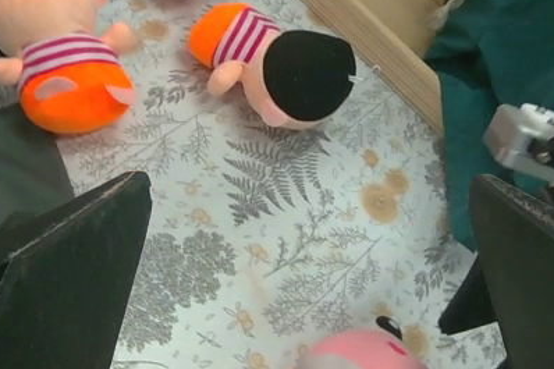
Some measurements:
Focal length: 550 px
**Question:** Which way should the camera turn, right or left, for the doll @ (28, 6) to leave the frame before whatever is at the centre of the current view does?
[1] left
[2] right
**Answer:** [2]

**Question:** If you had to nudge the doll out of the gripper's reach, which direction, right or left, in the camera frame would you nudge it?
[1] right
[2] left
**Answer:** [2]

